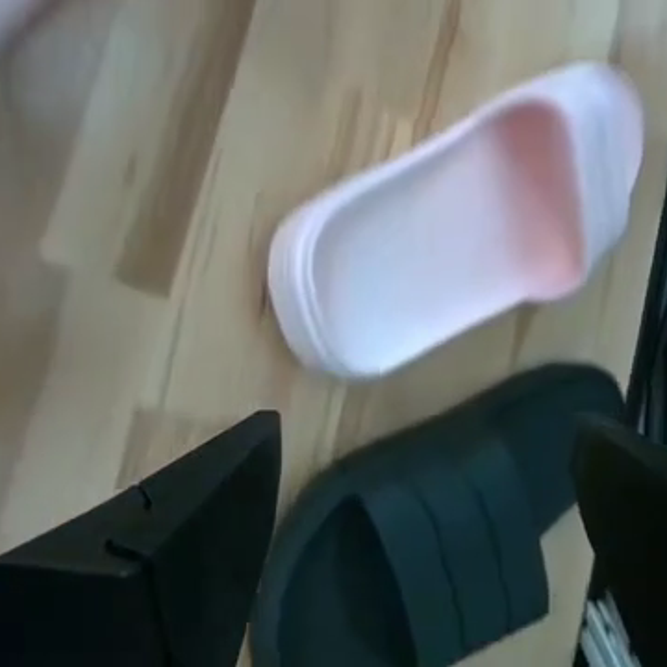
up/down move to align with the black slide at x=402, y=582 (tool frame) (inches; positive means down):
4.5
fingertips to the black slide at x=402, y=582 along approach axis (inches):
3.6
